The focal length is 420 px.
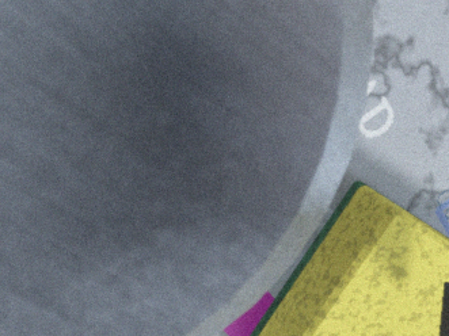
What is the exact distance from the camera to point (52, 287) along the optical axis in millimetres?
35

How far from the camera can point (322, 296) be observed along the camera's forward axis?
0.139 m

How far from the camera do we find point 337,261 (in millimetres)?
142

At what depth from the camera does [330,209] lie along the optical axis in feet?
0.542

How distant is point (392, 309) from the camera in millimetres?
135

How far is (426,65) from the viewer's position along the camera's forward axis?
0.153m

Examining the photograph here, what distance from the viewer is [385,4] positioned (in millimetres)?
147

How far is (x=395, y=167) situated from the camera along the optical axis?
16.2cm
